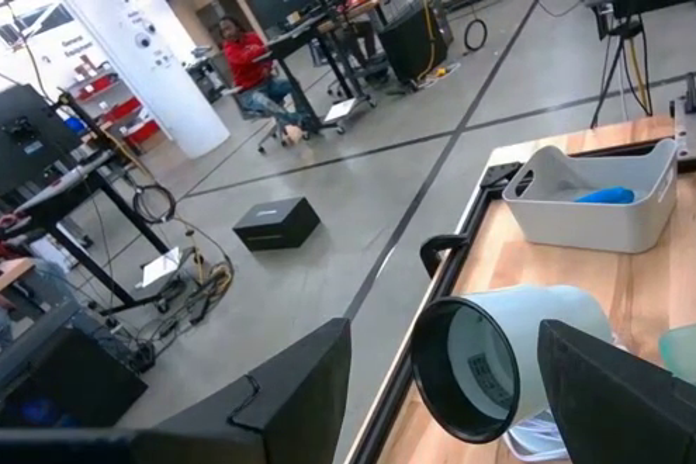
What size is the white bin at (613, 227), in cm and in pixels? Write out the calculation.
True size ≈ 21.0 cm
Edge pixels: (504, 196), (675, 196)
Size in the image = 675 - 504 = 171 px
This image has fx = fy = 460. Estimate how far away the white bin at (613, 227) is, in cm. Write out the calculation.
Distance from the camera = focal length × true size / size in the image = 460 × 21.0 / 171 = 56.5 cm
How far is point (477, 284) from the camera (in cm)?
63.6
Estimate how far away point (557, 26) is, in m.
3.868
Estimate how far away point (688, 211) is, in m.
0.566
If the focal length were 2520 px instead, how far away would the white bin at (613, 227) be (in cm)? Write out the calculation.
Distance from the camera = focal length × true size / size in the image = 2520 × 21.0 / 171 = 309.5 cm
